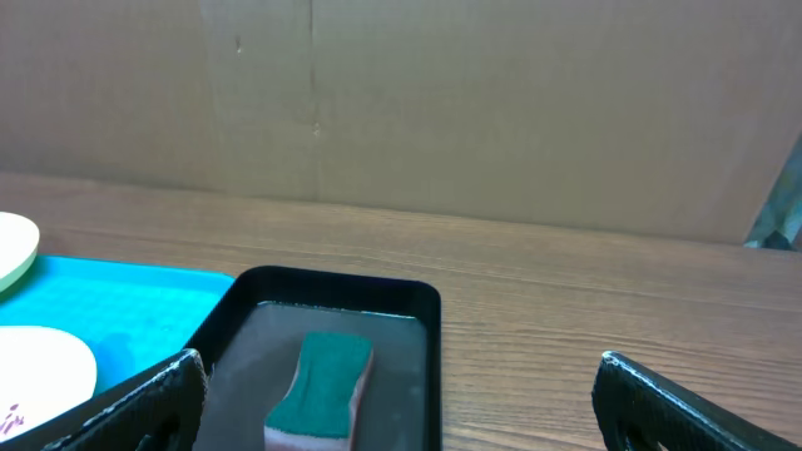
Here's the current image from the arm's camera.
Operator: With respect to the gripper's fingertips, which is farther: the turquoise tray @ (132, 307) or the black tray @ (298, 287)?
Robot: turquoise tray
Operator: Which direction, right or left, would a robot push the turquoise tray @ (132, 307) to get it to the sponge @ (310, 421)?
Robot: right
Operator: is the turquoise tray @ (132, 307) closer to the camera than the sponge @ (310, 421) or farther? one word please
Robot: farther
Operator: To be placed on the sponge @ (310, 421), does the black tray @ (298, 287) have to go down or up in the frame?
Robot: down
